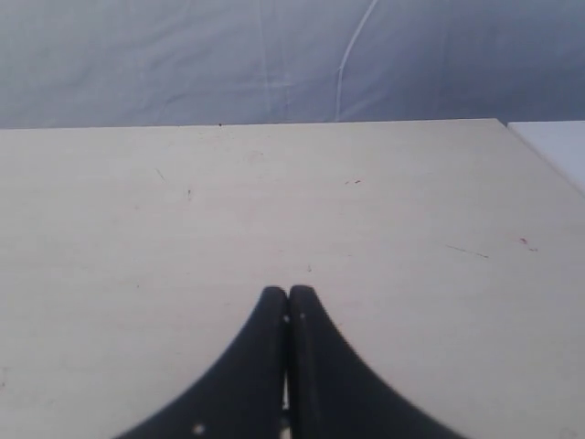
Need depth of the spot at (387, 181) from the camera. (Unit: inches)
21.3 inches
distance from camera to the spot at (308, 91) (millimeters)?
796 millimeters
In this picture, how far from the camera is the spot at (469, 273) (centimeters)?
40.8 centimeters
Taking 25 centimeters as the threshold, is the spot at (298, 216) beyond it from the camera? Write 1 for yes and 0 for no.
1
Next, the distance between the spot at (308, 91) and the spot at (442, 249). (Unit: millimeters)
447 millimeters
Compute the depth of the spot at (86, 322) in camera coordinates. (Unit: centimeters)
35.6 centimeters
